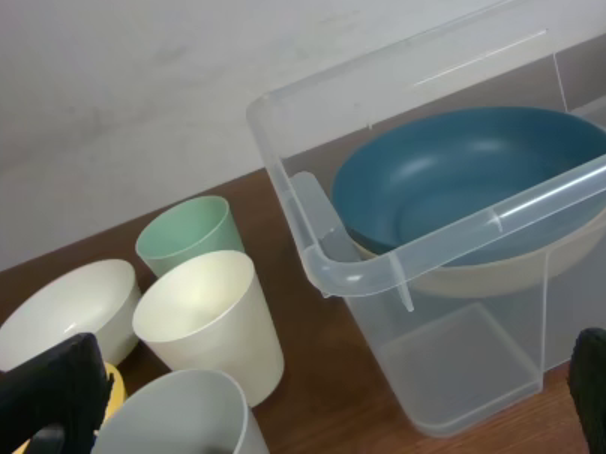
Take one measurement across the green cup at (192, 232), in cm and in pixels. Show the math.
True size ≈ 8.2 cm
Edge pixels: (135, 249), (233, 220)
Size in the image = √((233 − 135)² + (249 − 220)²) = 102 px
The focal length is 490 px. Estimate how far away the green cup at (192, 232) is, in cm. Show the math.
Distance from the camera = focal length × true size ÷ size in the image = 490 × 8.2 ÷ 102 = 39.4 cm
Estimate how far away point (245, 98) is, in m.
0.59
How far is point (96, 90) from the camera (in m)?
0.55
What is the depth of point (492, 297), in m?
0.22
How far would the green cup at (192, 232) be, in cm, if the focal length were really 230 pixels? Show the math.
Distance from the camera = focal length × true size ÷ size in the image = 230 × 8.2 ÷ 102 = 18.5 cm
